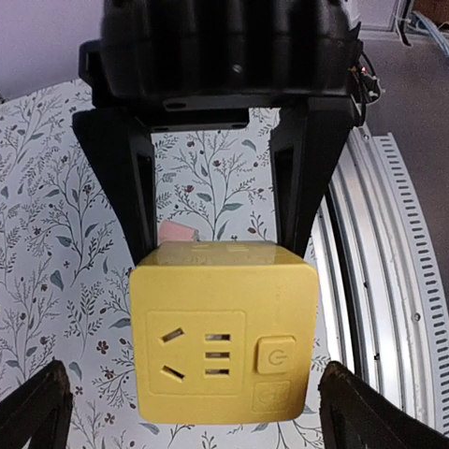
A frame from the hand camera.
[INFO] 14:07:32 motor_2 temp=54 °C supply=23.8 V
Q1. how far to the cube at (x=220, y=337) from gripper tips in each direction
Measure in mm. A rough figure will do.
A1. right: 8 millimeters / up: 14 millimeters / forward: 8 millimeters

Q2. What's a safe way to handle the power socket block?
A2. Grip its sides and keep it dry.

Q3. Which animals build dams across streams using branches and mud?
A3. Beavers build dams from branches and mud.

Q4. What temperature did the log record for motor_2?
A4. The log recorded 54 °C for motor_2.

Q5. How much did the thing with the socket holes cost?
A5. I can't tell its price from a photo.

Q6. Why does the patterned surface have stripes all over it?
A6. It has leaves and flowers, not stripes.

